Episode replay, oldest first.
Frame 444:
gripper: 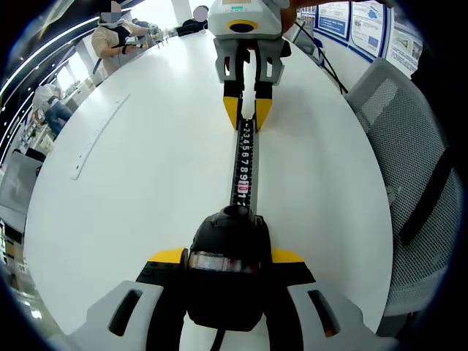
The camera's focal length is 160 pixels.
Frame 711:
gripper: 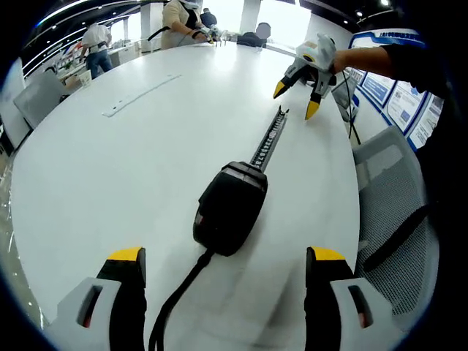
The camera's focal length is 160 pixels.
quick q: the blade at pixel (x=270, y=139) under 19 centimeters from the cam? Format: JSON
{"answer": false}
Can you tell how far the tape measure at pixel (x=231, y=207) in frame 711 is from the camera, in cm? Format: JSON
{"answer_cm": 10.7}
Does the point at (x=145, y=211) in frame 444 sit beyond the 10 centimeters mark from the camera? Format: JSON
{"answer": true}
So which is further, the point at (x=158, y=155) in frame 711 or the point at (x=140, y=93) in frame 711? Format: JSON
{"answer": "point at (x=140, y=93) in frame 711"}
